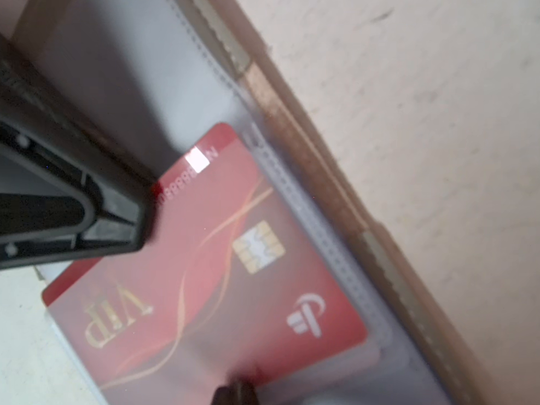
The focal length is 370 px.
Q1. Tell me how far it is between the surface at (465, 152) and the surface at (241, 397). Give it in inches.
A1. 2.7

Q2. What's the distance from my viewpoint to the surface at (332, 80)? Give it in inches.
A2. 3.1

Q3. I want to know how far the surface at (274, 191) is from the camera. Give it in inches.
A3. 3.2

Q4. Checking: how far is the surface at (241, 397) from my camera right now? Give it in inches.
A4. 3.4

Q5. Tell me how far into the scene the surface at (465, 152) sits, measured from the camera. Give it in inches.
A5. 2.9

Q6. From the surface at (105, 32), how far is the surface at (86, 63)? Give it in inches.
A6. 0.4

